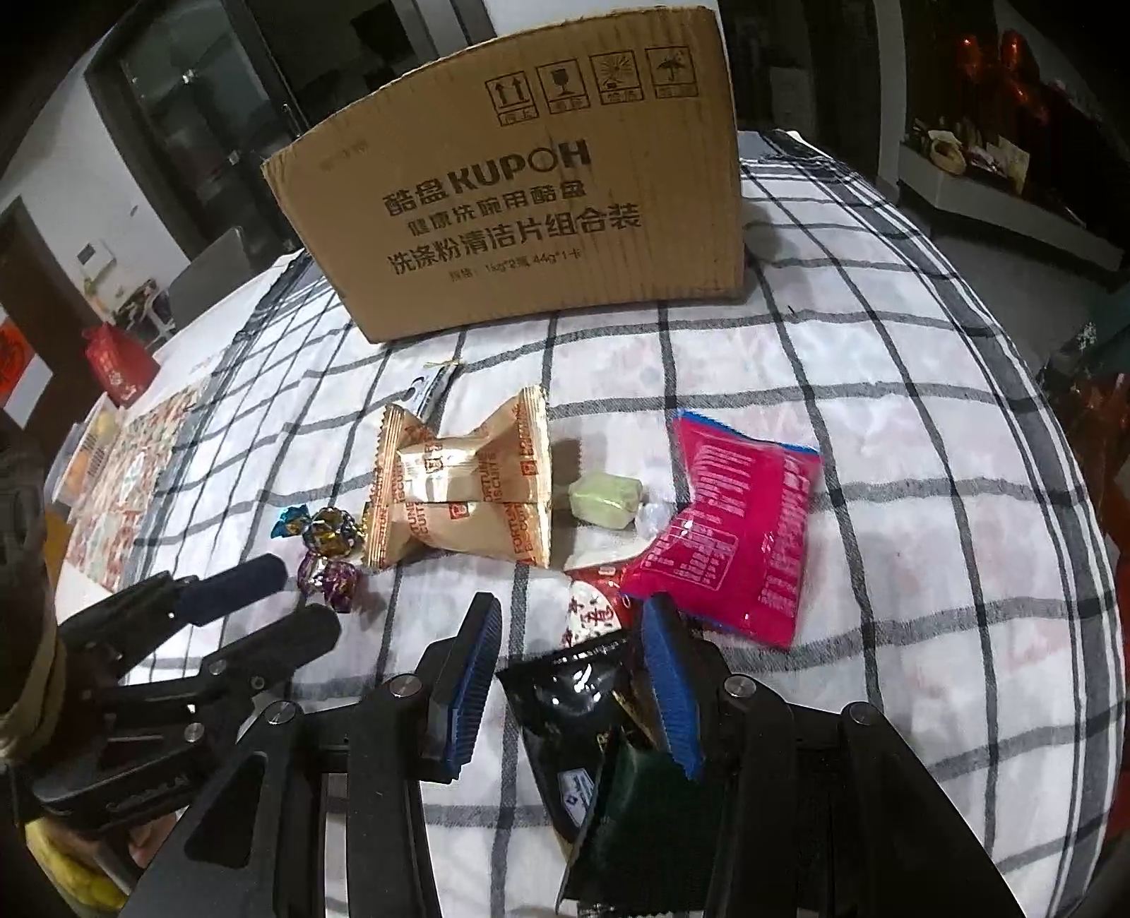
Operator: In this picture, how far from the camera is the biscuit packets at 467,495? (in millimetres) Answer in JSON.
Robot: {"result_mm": 144}
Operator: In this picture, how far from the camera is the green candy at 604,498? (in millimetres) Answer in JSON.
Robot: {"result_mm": 153}
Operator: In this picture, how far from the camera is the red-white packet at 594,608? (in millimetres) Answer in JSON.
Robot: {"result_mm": 124}
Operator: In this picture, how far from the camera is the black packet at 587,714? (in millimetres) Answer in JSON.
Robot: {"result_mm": 101}
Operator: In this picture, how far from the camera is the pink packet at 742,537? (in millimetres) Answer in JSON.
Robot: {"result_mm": 120}
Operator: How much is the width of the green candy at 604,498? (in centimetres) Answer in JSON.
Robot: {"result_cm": 2.7}
